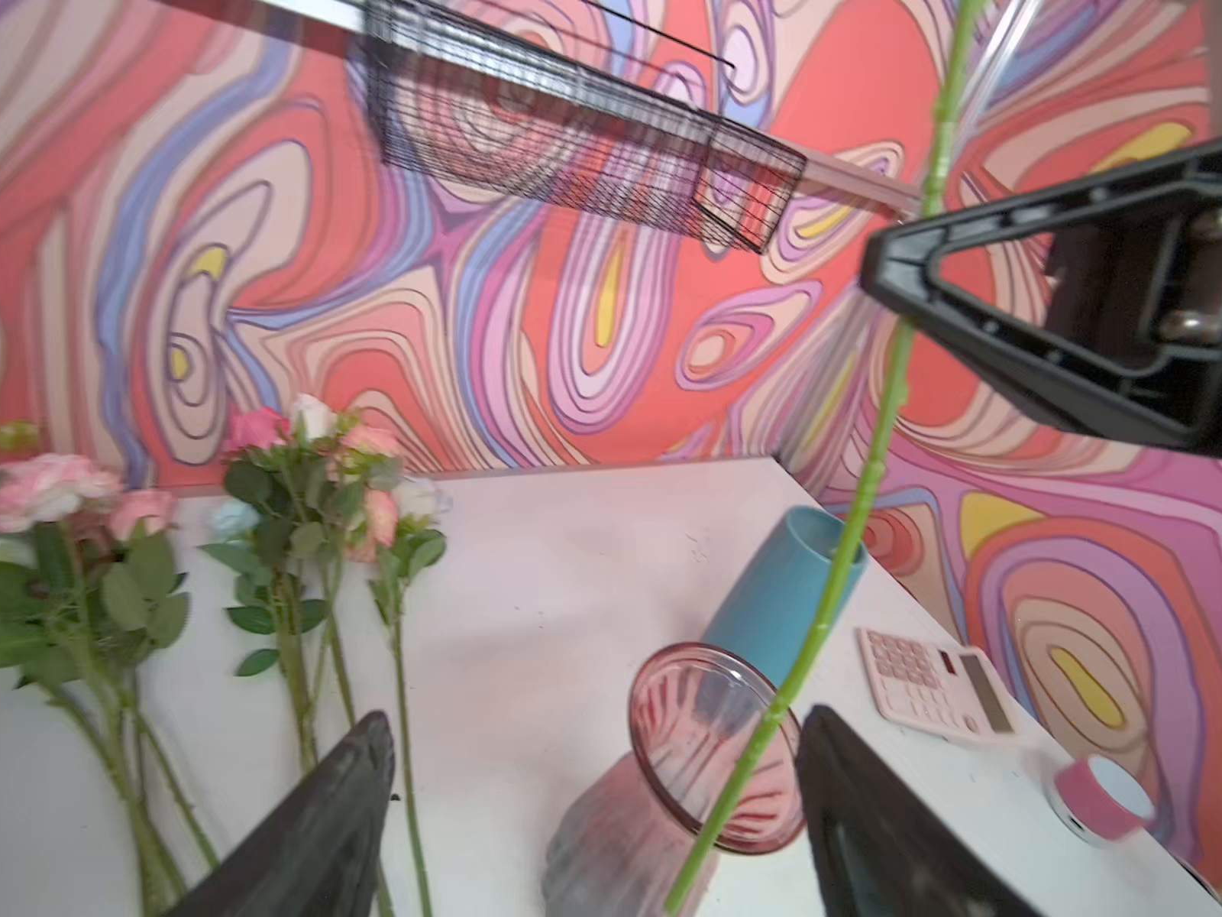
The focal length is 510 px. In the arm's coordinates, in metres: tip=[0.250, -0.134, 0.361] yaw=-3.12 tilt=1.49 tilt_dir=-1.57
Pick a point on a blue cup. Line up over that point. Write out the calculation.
Blue cup: pixel (763, 619)
Where the gripper would land: below the image
Gap right in the image ≈ 0.213 m
Gap up in the image ≈ 0.248 m
Image right, in the arm's axes = (cos(yaw), sin(yaw)) = (cos(-3.12), sin(-3.12)) = (-1.000, -0.022)
Image up, in the arm's axes = (-sin(yaw), cos(yaw)) = (0.022, -1.000)
Move = gap right × image right + gap up × image up = 0.213 × (-1.000, -0.022) + 0.248 × (0.022, -1.000) = (-0.208, -0.253) m
Target = tip + move = (0.250, -0.134) + (-0.208, -0.253) = (0.042, -0.387) m
Distance to move = √((-0.208)² + (-0.253)²) = 0.328 m
Lined up to begin with (within 0.02 m)? 0.328 ≥ 0.02, so no
